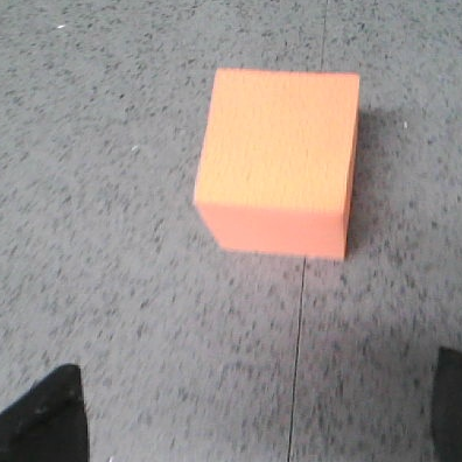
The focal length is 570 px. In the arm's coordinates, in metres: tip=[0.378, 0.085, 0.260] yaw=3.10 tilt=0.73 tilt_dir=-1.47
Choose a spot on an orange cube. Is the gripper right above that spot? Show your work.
Orange cube: pixel (280, 161)
Spot straight below the gripper: (307, 434)
Offset right in the picture ≈ 0.000 m
Offset up in the picture ≈ 0.100 m
Picture right, in the arm's axes = (cos(yaw), sin(yaw)) = (cos(3.10), sin(3.10)) = (-0.999, 0.042)
Picture up, in the arm's axes = (-sin(yaw), cos(yaw)) = (-0.042, -0.999)
Move = offset right × picture right + offset up × picture up = 0.000 × (-0.999, 0.042) + 0.100 × (-0.042, -0.999) = (-0.004, -0.100) m
Target = tip + move = (0.378, 0.085) + (-0.004, -0.100) = (0.374, -0.015) m
Length of the move = √((-0.004)² + (-0.100)²) = 0.100 m
Lined up (within 0.02 m)? 0.100 ≥ 0.02, so no
